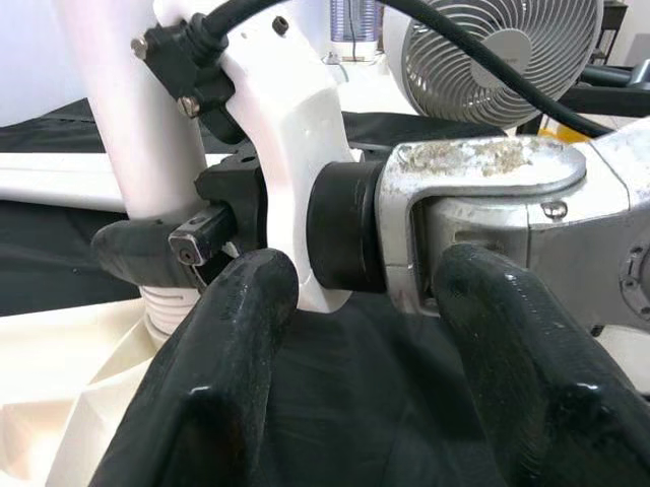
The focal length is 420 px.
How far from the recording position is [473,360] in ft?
0.27

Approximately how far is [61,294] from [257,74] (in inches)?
8.64

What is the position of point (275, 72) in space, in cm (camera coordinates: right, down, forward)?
(-1.4, -4.7, 11.5)

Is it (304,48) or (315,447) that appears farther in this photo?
(315,447)

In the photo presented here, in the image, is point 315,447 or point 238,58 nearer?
point 238,58

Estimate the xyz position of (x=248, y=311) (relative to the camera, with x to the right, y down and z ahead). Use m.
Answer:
(-0.013, 0.012, 0.069)

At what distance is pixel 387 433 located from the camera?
186mm

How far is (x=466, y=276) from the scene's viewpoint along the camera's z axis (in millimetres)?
86

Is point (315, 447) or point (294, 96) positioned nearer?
point (294, 96)

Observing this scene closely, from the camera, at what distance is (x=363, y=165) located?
5.10 inches

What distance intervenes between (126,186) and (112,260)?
1.22 inches

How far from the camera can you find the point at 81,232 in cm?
30.8

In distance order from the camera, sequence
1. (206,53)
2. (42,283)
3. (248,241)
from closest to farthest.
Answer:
1. (206,53)
2. (248,241)
3. (42,283)

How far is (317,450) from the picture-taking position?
180 millimetres

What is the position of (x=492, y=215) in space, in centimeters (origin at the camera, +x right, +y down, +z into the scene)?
(4.2, -0.6, 10.4)

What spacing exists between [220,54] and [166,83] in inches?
0.72

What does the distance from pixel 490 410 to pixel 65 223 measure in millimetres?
339

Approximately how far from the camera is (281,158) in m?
0.12

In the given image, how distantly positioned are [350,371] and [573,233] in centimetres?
13.9

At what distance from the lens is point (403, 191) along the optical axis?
0.11m

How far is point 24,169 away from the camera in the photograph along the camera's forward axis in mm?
352

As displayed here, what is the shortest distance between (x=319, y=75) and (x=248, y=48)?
0.03 meters

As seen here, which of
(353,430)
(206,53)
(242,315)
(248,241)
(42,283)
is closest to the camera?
(242,315)
